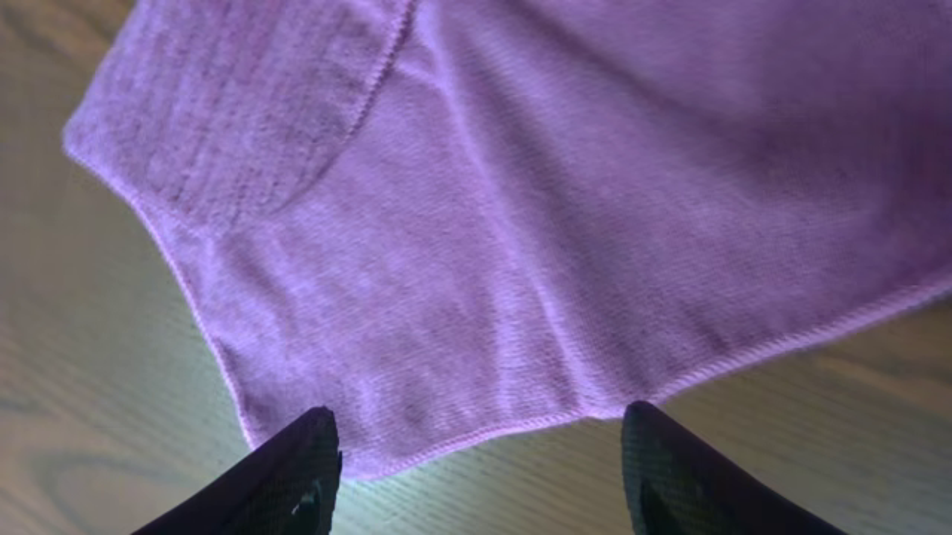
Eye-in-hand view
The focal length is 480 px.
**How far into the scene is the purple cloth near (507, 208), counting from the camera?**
0.172m

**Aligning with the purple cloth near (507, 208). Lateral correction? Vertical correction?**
0.012m to the right and 0.018m up

